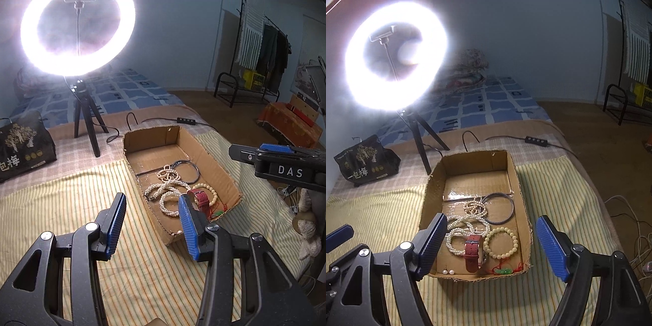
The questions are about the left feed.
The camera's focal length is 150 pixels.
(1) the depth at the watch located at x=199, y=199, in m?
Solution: Its depth is about 0.254 m.
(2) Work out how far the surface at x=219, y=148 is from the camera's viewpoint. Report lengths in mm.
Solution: Estimated at 461 mm.
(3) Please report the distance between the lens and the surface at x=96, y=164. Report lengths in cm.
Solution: Its depth is about 36.5 cm.
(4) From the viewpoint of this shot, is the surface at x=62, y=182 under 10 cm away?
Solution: no
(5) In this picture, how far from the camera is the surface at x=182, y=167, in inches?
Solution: 15.2 in, roughly.
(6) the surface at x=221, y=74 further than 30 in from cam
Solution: yes
